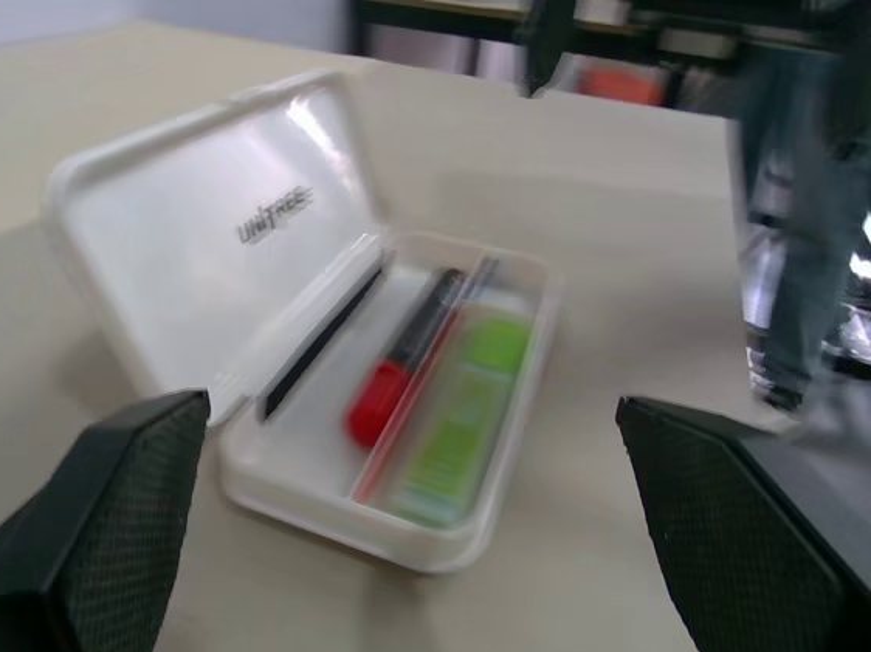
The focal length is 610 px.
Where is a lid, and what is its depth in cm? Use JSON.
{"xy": [214, 231], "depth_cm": 21.1}
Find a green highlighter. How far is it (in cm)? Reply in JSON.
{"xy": [439, 487], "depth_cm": 20.3}
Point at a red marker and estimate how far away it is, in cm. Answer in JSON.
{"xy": [414, 344], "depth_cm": 24.6}
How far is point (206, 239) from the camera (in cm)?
20.8
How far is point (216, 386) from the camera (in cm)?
20.0
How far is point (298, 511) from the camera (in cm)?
17.8
